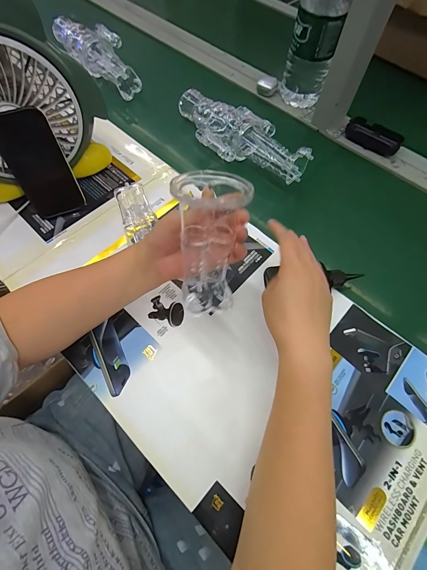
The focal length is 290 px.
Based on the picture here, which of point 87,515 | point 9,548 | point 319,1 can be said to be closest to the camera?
point 9,548

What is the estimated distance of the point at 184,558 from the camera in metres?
0.398

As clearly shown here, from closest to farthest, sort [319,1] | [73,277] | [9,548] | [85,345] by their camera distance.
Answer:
[9,548], [73,277], [85,345], [319,1]

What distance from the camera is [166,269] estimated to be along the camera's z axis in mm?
330

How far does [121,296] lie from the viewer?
349 mm

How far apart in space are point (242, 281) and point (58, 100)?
0.376m

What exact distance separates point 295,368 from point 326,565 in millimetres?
153

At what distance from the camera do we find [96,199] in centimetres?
50.0

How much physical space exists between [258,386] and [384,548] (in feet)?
0.662

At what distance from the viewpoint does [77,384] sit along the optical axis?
475mm

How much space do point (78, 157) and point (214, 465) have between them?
507mm

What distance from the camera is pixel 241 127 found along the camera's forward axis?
1.696ft

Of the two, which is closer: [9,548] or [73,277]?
[9,548]

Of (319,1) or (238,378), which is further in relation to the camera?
(319,1)

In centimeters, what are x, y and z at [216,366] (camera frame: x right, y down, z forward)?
(0.5, 10.8, 38.2)

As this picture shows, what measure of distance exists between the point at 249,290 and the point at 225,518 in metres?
0.274

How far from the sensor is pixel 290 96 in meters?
0.672

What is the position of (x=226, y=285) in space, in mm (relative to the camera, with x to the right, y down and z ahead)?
(14, 1, 311)

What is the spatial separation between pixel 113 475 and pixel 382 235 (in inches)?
26.18

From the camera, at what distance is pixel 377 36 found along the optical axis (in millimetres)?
488

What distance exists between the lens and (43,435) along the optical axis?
0.343m

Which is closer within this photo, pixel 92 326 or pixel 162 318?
pixel 92 326

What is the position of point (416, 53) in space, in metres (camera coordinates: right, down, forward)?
(0.467, -0.532, 0.667)
